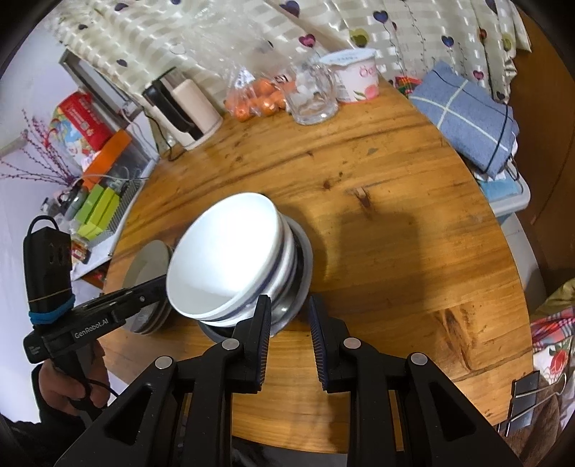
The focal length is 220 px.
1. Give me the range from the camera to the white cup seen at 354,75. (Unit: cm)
Roughly 26.7 centimeters.
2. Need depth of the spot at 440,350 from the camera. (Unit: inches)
The spot at 440,350 sits about 4.8 inches away.
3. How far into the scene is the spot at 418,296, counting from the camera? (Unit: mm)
Looks like 151 millimeters.
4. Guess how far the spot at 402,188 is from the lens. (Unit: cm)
About 20.3 centimeters from the camera.
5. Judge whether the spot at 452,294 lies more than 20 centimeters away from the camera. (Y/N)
N
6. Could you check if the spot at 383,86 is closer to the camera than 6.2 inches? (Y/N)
N
